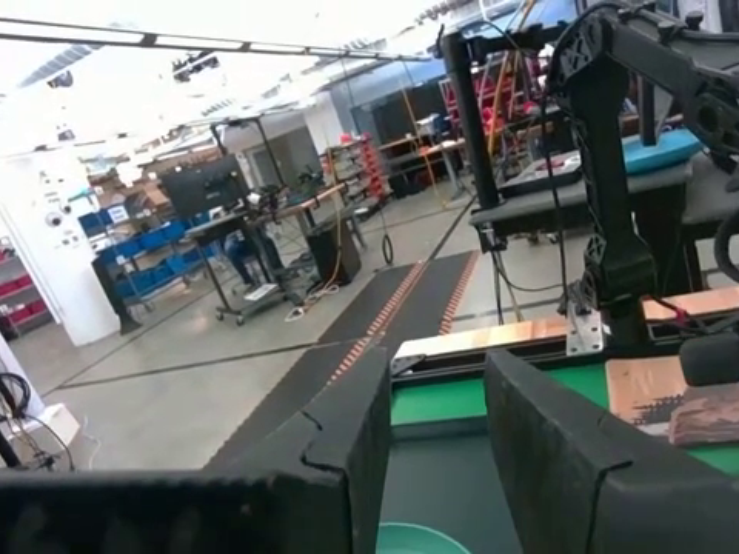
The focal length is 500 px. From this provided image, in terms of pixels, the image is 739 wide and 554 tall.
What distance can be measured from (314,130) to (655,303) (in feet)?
17.498

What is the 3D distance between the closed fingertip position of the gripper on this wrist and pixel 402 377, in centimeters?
74.2

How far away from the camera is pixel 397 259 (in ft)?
15.083

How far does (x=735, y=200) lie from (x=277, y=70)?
539.7cm

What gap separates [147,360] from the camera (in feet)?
14.668

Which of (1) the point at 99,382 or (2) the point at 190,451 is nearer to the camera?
(2) the point at 190,451

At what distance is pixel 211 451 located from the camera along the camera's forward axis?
2624mm

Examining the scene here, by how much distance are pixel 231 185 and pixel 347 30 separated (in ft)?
7.133

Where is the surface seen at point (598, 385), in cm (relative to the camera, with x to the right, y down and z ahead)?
(29.9, 14.2, 63.5)

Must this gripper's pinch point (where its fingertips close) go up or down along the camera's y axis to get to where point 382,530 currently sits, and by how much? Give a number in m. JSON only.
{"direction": "down", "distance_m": 0.232}

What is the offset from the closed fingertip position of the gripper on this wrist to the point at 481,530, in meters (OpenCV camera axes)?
(0.099, 0.239, 0.391)

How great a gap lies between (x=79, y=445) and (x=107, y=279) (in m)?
2.646

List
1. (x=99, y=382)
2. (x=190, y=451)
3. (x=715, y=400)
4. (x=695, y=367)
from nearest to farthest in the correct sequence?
(x=695, y=367)
(x=715, y=400)
(x=190, y=451)
(x=99, y=382)

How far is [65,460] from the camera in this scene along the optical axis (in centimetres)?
304.7

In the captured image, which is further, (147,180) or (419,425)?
(147,180)

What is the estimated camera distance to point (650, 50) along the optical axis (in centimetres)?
39.3

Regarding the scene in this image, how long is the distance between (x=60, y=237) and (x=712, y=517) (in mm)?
6249

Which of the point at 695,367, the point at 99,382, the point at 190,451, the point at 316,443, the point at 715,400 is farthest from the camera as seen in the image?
the point at 99,382

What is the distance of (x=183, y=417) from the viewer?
10.267ft

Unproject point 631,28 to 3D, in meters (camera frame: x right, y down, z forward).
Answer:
(0.223, -0.212, 0.413)

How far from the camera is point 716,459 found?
18.33 inches

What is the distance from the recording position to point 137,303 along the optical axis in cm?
569.2

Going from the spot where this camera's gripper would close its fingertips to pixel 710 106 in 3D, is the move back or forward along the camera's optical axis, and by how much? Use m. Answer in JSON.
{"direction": "forward", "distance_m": 0.213}

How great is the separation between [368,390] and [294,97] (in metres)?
5.986

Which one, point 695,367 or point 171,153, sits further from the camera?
point 171,153

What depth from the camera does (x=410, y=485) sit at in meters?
0.597

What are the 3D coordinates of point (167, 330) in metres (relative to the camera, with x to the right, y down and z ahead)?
(-2.068, 0.546, 5.185)
